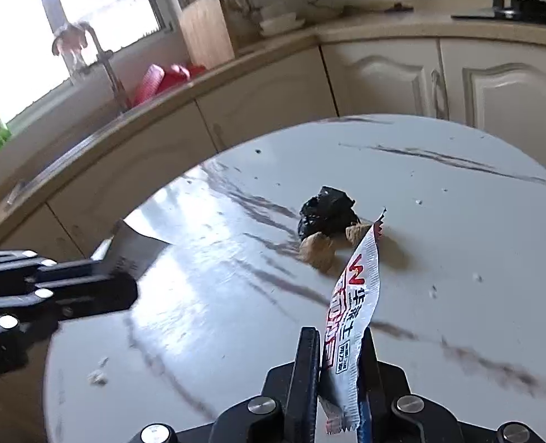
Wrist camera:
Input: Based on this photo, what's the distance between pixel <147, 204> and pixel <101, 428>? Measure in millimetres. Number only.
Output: 353
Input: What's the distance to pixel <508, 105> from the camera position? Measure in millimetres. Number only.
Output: 603
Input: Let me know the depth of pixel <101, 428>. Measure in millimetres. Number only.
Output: 215
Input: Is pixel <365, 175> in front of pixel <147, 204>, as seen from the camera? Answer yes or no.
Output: Yes
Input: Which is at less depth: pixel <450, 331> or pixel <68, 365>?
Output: pixel <450, 331>
